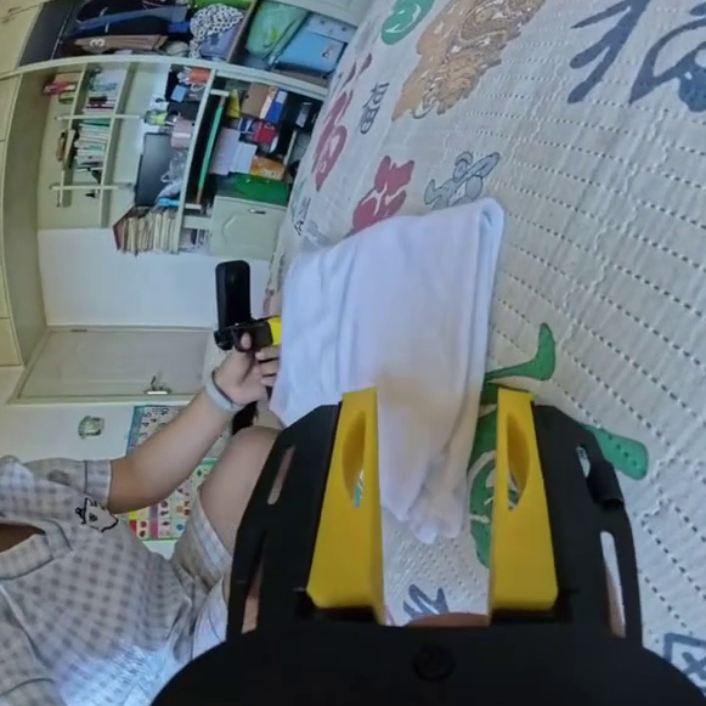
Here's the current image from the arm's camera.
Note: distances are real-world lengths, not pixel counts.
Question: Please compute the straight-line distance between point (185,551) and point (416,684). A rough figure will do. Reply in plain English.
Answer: Measured in 3D, the distance from point (185,551) to point (416,684) is 0.63 m.

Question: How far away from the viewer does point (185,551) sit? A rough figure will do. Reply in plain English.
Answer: Point (185,551) has a depth from the camera of 0.51 m.

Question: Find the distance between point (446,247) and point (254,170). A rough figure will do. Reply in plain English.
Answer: The actual distance between point (446,247) and point (254,170) is close to 2.49 m.

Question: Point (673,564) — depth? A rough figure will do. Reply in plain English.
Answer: Point (673,564) sits 0.06 m from the camera.

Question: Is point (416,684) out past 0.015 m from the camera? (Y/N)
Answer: Y

